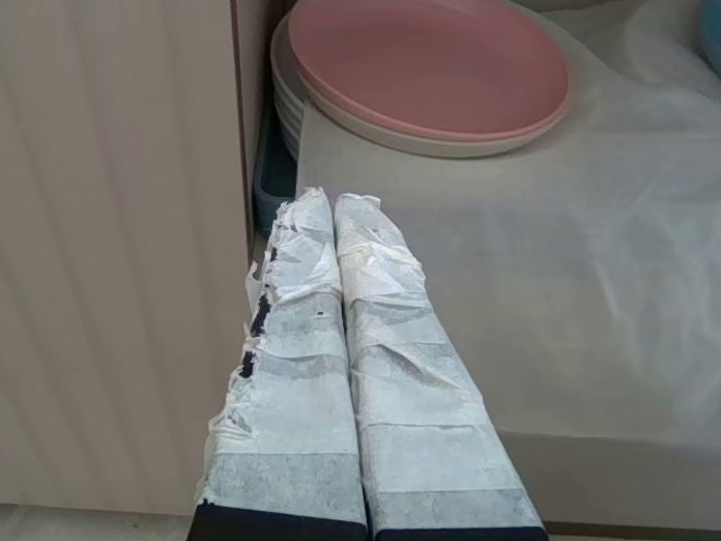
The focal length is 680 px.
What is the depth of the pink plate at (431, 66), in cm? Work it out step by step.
Physical size: about 20.0 cm
Opposite edges: (284, 35), (570, 97)
Apparent size = sqrt((570 - 284)^2 + (97 - 35)^2) = 293 px
Depth = focal length * physical size / apparent size = 680 * 20.0 / 293 = 46.4 cm
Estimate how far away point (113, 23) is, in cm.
32.2
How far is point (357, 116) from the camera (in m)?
0.429
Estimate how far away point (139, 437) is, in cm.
60.1
